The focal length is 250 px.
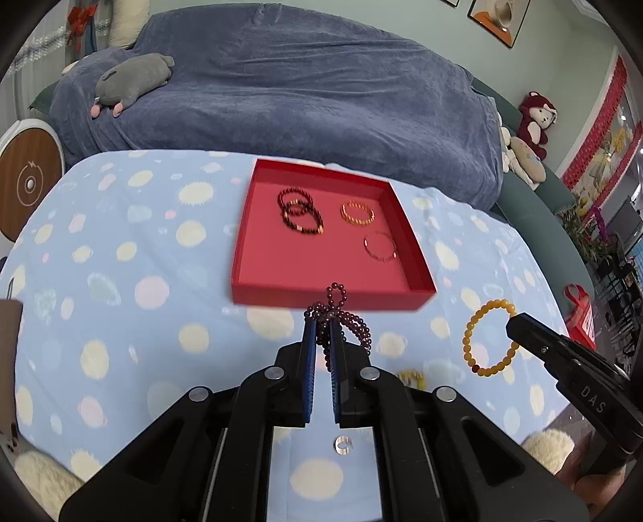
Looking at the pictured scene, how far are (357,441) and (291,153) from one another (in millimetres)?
866

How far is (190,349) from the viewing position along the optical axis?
217mm

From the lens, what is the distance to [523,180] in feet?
4.259

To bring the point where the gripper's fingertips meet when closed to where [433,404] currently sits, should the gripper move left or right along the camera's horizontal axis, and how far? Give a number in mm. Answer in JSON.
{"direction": "right", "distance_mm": 32}

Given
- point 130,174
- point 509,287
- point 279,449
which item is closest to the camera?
point 279,449

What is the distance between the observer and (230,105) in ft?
2.433

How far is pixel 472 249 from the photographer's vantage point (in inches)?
18.03

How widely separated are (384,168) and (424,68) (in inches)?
33.74

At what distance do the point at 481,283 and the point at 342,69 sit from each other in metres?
1.149

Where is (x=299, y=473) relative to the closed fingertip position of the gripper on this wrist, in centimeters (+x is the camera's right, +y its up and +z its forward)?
(-2.1, -16.5, 3.7)

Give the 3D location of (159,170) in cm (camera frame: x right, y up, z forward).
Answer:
(-31.0, 17.4, 37.6)

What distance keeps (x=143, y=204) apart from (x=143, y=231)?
63 mm

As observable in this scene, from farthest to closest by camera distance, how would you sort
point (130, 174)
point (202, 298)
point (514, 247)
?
point (514, 247) > point (130, 174) > point (202, 298)

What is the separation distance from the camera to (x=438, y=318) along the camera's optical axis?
1.056 feet

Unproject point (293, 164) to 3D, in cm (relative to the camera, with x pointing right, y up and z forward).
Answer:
(-4.7, 16.0, 38.8)

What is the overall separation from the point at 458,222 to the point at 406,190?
14.5 centimetres

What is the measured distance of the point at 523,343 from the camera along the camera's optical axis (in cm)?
12.1

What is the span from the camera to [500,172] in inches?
41.93

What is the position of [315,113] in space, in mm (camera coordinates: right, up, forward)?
(-24, 563, 823)

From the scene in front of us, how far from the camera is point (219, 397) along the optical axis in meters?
0.065

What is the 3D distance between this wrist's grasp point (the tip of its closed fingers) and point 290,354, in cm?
4.3

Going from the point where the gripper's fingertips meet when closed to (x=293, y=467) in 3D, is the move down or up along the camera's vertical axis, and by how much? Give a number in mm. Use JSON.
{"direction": "down", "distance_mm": 159}

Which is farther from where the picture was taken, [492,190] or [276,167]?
[492,190]

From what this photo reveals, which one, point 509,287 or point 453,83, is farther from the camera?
point 453,83

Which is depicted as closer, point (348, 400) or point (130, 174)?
point (348, 400)

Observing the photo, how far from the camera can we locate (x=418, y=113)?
3.470ft

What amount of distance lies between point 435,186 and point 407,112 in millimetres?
431
